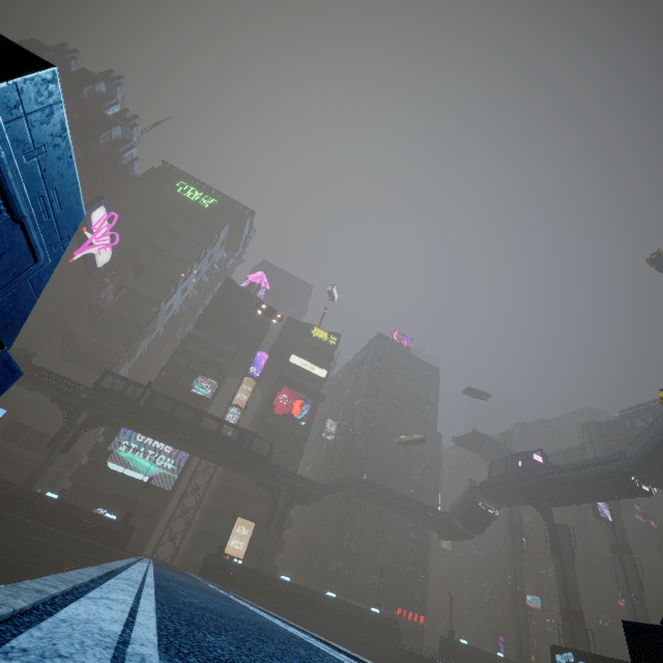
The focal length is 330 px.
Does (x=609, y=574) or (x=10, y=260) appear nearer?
(x=10, y=260)

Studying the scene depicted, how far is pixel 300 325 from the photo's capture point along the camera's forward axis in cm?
6756

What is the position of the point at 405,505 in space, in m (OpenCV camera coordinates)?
(10.40, 24.37, 46.56)

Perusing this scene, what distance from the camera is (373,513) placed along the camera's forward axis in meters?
53.3

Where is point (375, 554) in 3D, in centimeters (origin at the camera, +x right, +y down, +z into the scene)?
(665, 3374, 5009)

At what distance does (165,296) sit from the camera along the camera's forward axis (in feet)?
212

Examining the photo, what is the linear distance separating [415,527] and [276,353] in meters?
38.2

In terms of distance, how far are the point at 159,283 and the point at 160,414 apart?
34802 millimetres

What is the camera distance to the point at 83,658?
1.56 m

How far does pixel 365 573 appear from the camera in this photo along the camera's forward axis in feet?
158

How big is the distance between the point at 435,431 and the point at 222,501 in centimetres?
4330

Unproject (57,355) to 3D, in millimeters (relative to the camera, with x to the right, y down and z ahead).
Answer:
(-42077, 3738, 50906)

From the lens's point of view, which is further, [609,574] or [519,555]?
[609,574]

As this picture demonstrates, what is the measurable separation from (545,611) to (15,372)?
91291 mm

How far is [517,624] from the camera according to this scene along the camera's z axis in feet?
157

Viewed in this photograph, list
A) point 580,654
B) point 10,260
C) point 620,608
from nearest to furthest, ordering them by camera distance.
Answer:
point 10,260 → point 580,654 → point 620,608

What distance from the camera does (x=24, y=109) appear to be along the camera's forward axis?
150 cm

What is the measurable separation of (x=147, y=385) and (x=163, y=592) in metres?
36.3

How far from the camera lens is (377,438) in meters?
62.4

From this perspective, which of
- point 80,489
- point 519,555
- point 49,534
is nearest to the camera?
point 49,534

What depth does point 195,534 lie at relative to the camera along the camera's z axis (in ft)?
152

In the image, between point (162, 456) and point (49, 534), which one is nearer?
point (49, 534)

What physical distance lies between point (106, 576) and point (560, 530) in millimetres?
48671
